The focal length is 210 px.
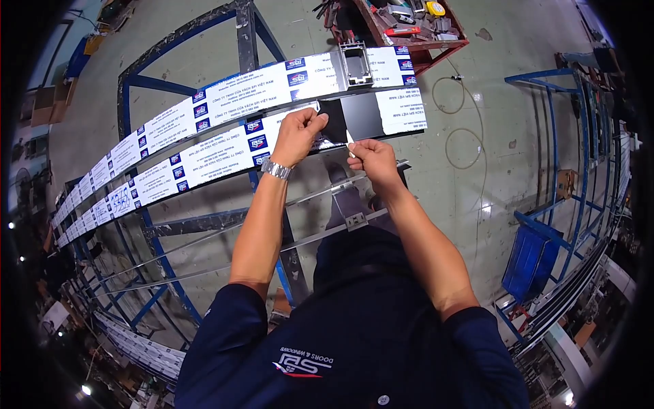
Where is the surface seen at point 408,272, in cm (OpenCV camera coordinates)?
(15.2, 14.7, 37.0)

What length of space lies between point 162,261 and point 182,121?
0.568m

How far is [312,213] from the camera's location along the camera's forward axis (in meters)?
1.370

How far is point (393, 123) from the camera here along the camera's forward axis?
0.420 meters

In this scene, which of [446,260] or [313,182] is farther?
[313,182]

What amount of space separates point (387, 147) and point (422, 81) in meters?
1.099

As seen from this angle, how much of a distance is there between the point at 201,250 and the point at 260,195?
1578 millimetres

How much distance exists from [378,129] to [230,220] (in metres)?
0.452

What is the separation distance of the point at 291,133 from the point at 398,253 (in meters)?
0.332

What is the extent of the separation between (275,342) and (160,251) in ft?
2.373

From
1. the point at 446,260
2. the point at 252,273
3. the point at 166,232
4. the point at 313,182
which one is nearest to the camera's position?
the point at 446,260

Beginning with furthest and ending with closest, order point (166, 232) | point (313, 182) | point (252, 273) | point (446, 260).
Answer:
point (313, 182) → point (166, 232) → point (252, 273) → point (446, 260)

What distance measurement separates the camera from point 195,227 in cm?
54.5

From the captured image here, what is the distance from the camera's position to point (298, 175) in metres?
1.334

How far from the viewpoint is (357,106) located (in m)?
0.410

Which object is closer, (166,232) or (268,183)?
(268,183)

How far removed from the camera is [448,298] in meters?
0.273

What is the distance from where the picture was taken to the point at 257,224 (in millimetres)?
342

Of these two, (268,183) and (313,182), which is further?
(313,182)

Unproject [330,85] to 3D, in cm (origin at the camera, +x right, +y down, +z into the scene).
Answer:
(0.0, -23.5, 39.4)

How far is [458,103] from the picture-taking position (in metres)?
1.161

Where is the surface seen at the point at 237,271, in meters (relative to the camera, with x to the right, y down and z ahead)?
(-0.166, 0.132, 0.332)

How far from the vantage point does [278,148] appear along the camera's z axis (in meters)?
0.345
